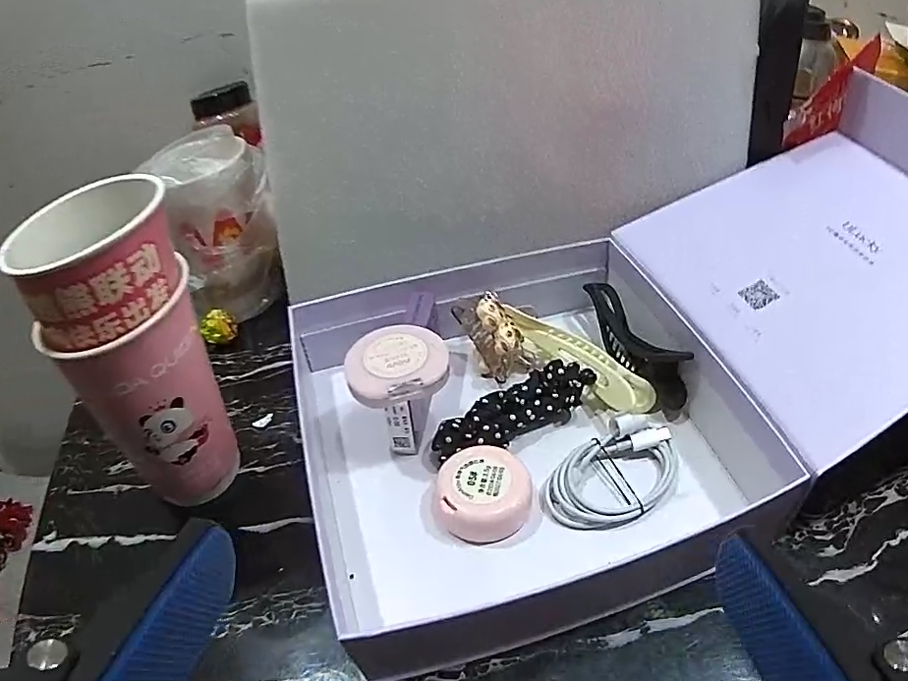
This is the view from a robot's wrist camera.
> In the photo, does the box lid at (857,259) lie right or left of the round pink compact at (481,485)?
right
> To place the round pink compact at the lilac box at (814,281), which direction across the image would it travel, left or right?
right
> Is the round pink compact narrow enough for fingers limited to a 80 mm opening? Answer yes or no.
yes
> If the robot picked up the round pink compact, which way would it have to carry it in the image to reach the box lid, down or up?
up
